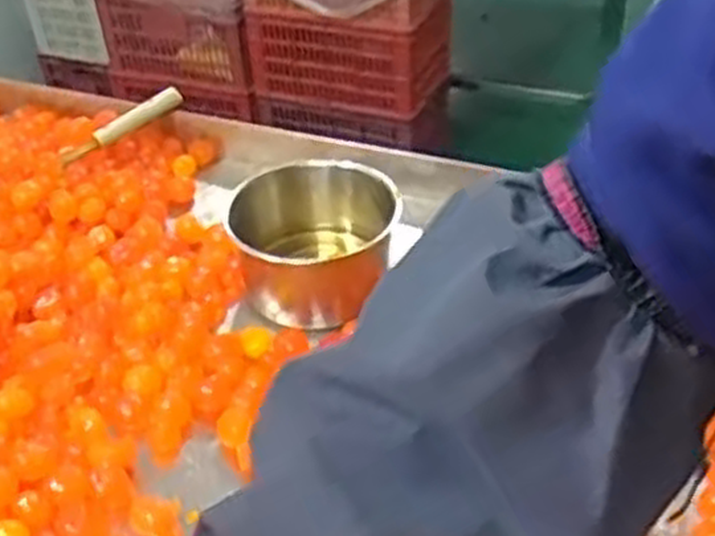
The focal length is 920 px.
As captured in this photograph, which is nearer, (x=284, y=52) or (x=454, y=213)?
(x=454, y=213)

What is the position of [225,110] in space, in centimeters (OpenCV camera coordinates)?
(-35.6, -42.5, 246.7)

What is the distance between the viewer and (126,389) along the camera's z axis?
72.1cm

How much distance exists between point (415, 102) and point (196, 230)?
5.010ft

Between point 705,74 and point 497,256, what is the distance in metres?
0.080

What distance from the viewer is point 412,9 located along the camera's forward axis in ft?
6.863

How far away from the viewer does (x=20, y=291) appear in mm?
793

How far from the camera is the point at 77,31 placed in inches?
103.23

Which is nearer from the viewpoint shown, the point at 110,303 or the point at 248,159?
the point at 110,303

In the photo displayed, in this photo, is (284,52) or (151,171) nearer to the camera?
(151,171)

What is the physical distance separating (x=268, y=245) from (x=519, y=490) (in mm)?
576

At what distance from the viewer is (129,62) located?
8.255ft

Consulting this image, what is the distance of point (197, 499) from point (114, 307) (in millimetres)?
217

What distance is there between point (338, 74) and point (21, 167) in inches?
57.64

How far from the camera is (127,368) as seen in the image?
2.435ft

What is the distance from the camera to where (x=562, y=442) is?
0.300 metres

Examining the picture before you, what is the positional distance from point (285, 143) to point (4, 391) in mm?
423

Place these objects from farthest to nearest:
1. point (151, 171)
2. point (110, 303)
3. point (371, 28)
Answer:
point (371, 28) → point (151, 171) → point (110, 303)

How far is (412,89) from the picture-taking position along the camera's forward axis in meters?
2.353

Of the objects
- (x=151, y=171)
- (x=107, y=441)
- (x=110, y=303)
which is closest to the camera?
(x=107, y=441)

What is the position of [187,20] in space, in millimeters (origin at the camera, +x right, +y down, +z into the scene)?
(-434, -631, 2319)

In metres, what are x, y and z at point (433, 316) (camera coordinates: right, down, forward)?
(0.025, 0.016, 0.311)

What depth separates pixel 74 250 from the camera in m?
0.823
